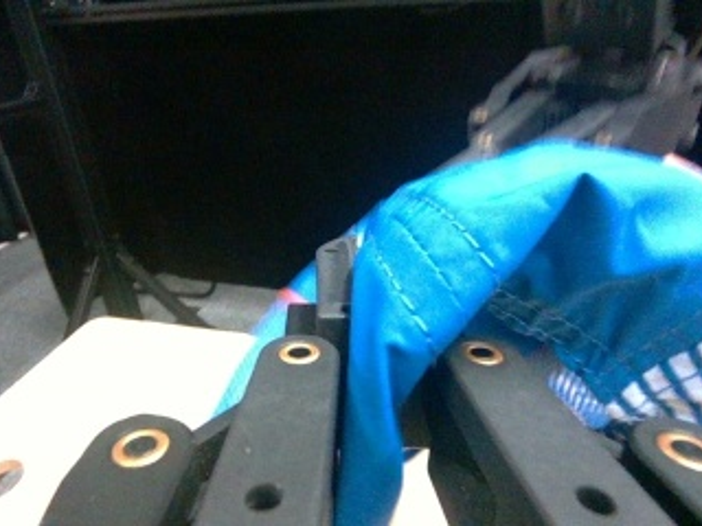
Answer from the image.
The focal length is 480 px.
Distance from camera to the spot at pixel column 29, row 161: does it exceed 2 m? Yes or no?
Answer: No
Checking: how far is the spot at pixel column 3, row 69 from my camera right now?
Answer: 1.2 m
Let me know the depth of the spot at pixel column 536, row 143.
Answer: 0.2 m
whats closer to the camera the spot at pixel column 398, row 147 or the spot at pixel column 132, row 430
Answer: The spot at pixel column 132, row 430
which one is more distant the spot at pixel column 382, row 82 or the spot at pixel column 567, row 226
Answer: The spot at pixel column 382, row 82
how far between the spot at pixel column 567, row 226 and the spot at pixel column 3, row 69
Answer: 1.6 m
